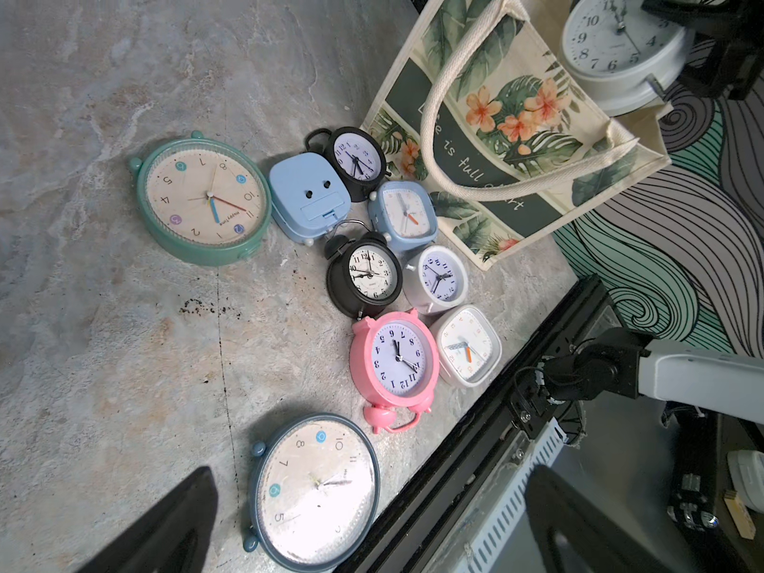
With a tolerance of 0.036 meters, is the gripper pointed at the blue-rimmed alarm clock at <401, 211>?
No.

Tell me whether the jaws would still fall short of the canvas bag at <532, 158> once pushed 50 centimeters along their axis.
No.

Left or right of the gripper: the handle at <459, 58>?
Looks like right.

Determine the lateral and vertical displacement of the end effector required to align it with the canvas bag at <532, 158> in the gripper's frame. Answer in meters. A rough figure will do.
Go 0.18 meters right and 0.05 meters up.

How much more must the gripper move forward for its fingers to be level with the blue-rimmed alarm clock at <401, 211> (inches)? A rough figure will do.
15 inches along the approach axis.

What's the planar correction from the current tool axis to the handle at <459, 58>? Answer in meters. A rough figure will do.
Go 0.09 meters right and 0.14 meters up.

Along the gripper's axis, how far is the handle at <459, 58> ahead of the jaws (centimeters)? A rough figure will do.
The handle at <459, 58>: 32 centimeters.

